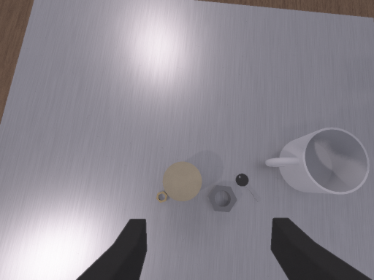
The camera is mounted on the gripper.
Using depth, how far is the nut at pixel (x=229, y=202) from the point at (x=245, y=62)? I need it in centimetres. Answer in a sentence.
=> The nut at pixel (x=229, y=202) and the point at (x=245, y=62) sit about 25.3 centimeters from each other.
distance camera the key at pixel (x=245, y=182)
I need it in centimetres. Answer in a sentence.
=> The depth of the key at pixel (x=245, y=182) is 35.9 centimeters.
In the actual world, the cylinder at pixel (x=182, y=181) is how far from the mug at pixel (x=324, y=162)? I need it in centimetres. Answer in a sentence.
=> The distance of the cylinder at pixel (x=182, y=181) from the mug at pixel (x=324, y=162) is about 24.7 centimeters.
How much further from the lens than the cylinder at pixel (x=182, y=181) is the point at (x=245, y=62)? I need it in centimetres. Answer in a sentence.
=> Seen from the camera, the point at (x=245, y=62) lies further off than the cylinder at pixel (x=182, y=181) by about 10.4 centimeters.
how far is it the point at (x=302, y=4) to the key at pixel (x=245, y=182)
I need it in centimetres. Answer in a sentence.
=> As the crow flies, the point at (x=302, y=4) to the key at pixel (x=245, y=182) is 164.5 centimeters.
